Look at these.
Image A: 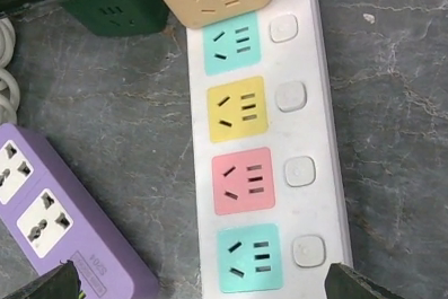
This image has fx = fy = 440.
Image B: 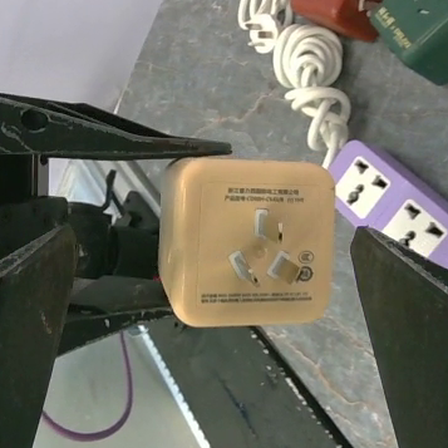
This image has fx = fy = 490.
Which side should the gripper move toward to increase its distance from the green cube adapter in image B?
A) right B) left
B)

